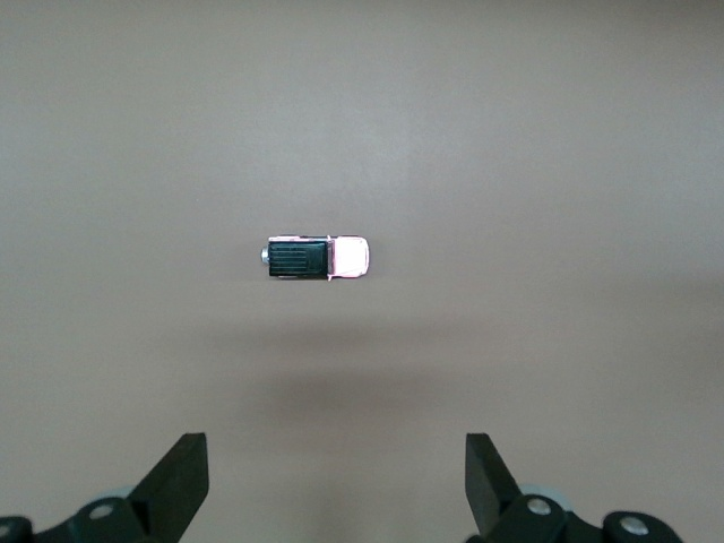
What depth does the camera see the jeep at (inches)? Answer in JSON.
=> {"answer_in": 20.9}
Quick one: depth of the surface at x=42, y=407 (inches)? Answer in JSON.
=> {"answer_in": 22.9}
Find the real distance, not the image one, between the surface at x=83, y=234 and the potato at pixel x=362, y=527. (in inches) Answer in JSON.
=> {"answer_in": null}
